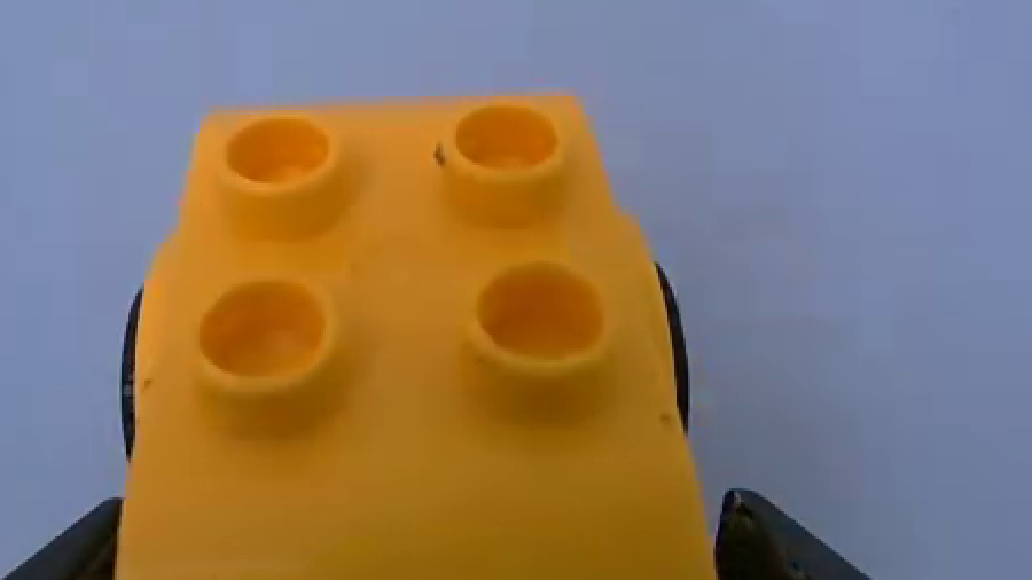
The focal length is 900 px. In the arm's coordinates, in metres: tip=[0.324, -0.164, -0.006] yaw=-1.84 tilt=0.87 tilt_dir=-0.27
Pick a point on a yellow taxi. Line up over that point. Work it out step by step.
Yellow taxi: pixel (409, 390)
Where the gripper would land: (429, 546)
Offset right in the picture ≈ 0.000 m
Offset up in the picture ≈ 0.008 m
Picture right, in the arm's axes = (cos(yaw), sin(yaw)) = (cos(-1.84), sin(-1.84)) = (-0.266, -0.964)
Picture up, in the arm's axes = (-sin(yaw), cos(yaw)) = (0.964, -0.266)
Move = offset right × picture right + offset up × picture up = 0.000 × (-0.266, -0.964) + 0.008 × (0.964, -0.266) = (0.008, -0.002) m
Target = tip + move = (0.324, -0.164) + (0.008, -0.002) = (0.332, -0.166) m
Length of the move = √(0.008² + (-0.002)²) = 0.008 m
Lined up before the move (within 0.02 m)? 0.008 < 0.02, so yes
